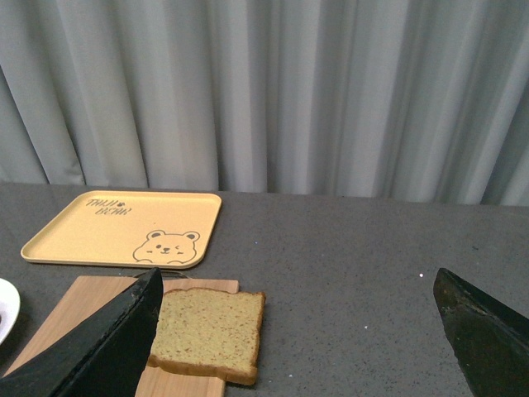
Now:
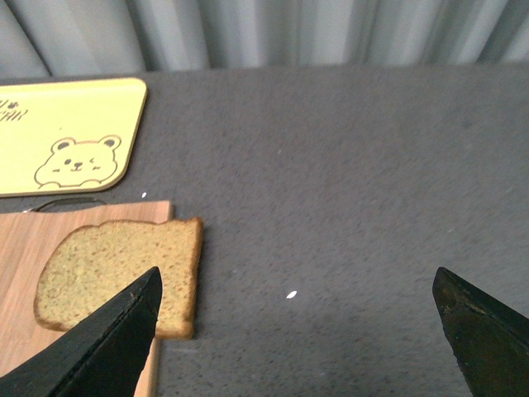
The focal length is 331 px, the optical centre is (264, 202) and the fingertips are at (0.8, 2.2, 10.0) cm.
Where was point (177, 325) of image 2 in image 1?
[245, 368]
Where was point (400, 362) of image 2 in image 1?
out of view
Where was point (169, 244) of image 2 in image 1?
[240, 308]
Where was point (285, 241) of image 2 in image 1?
[329, 321]
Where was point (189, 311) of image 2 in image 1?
[255, 359]
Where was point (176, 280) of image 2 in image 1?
[245, 335]
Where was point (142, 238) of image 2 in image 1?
[220, 302]
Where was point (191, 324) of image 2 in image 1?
[255, 370]
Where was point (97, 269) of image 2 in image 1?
[185, 320]
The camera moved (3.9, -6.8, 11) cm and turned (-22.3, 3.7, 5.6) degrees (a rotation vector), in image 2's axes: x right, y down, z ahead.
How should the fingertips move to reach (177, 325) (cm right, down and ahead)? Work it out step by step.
Match in image 1: (245, 368)
Lens distortion: small
Corrected for the turn = (245, 368) rotated by (22.3, -3.7, -5.6) degrees = (235, 229)
Disparity in y = 229 - 325 = -96 px
Pixels from centre = 229 - 202 = 27 px
Depth = (focal length × move down - pixels from centre × move ahead) / disparity = (331 × (-6.8) - 27 × 11) / (-96) = (-2250.8 - 297) / (-96) = -2547.8 / (-96) = 26.5 cm
Right of the camera ≈ -7.1 cm
Down from the camera ≈ 10.0 cm
Offset = (right, down, depth) - fingertips = (-7.1, 10.0, 26.5) - (0.8, 2.2, 10.0) = (-7.9, 7.8, 16.5) cm
Is that point where the fingertips would close? no
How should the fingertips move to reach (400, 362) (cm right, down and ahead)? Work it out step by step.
Match in image 1: out of view, so can't triangulate
Depth by eye ≈ 27.6 cm
Right of the camera ≈ 11.5 cm
Down from the camera ≈ 13.5 cm
Offset = (right, down, depth) - fingertips = (11.5, 13.5, 27.6) - (0.8, 2.2, 10.0) = (10.7, 11.3, 17.6) cm
Is that point where the fingertips would close? no
